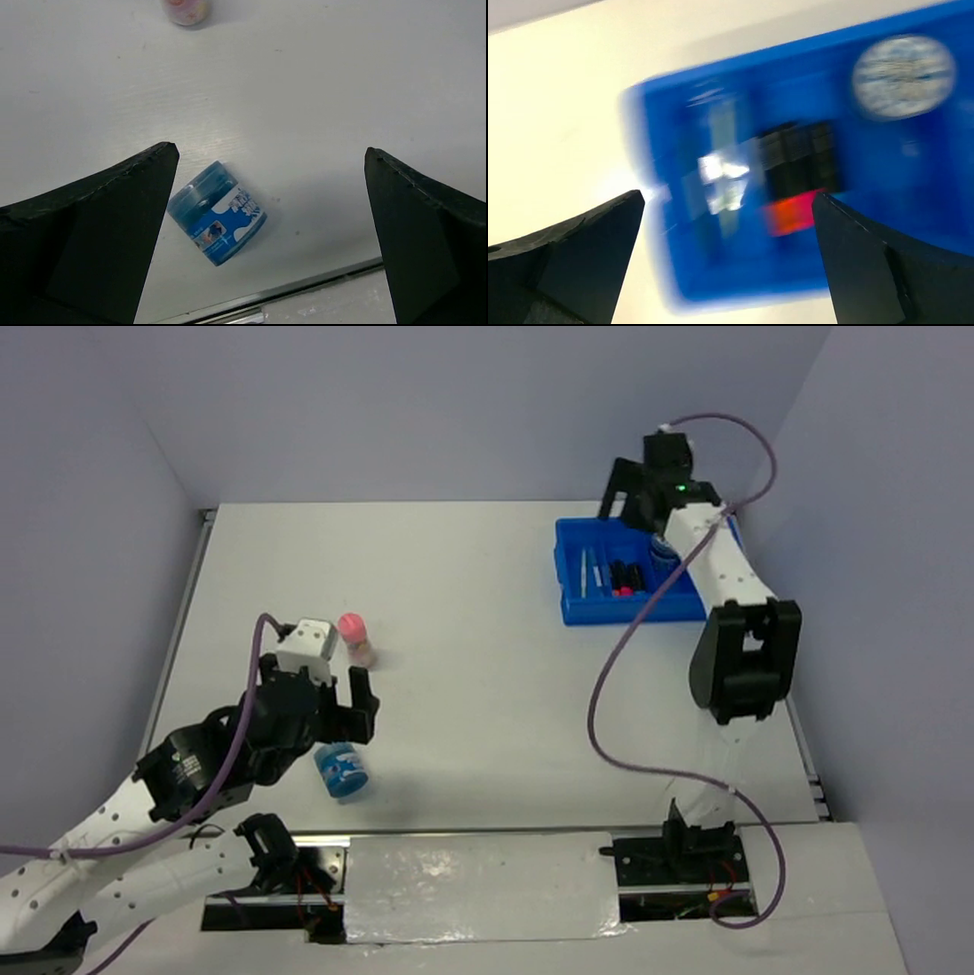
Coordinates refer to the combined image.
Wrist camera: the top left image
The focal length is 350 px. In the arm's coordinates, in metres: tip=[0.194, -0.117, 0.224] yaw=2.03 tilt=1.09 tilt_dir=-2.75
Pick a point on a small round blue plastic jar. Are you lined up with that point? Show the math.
Small round blue plastic jar: at (216, 213)
Where the gripper would land if it went straight down: (249, 171)
Offset right in the picture ≈ -0.028 m
Offset up in the picture ≈ -0.037 m
Picture right, in the arm's axes = (cos(yaw), sin(yaw)) = (cos(2.03), sin(2.03)) = (-0.443, 0.896)
Picture up, in the arm's axes = (-sin(yaw), cos(yaw)) = (-0.896, -0.443)
Move = offset right × picture right + offset up × picture up = -0.028 × (-0.443, 0.896) + (-0.037) × (-0.896, -0.443) = (0.046, -0.009) m
Target = tip + move = (0.194, -0.117) + (0.046, -0.009) = (0.240, -0.126) m
Length of the move = √(0.046² + (-0.009)²) = 0.047 m
Lined up (within 0.02 m)? 0.047 ≥ 0.02, so no
